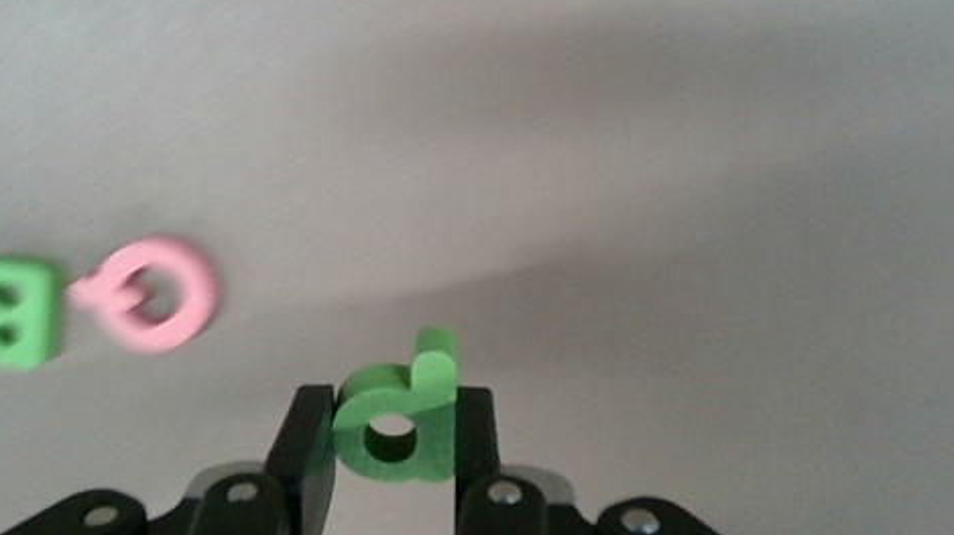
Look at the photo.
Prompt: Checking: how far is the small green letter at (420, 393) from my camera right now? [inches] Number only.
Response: 6.0

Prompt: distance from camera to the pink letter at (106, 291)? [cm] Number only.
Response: 22.1

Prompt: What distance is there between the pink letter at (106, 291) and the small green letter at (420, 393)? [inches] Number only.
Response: 4.5

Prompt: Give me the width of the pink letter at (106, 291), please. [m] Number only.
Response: 0.035

